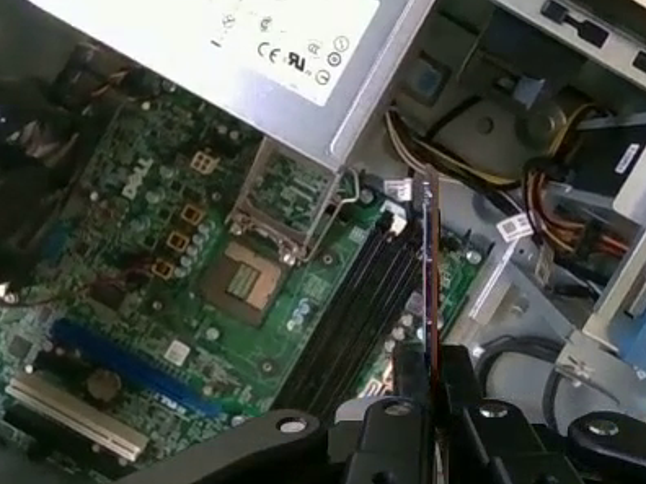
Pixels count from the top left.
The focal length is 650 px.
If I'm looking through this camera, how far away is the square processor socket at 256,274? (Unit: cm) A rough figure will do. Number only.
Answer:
39
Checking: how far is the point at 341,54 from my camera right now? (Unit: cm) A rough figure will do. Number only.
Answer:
23
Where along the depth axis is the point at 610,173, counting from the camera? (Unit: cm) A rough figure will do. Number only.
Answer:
24
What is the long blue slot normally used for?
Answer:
It is used for plugging in an expansion card, such as a graphics card.
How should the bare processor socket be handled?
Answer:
Avoid touching its delicate contacts.
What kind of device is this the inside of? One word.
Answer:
Computer
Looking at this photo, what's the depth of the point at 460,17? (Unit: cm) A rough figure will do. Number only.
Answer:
36
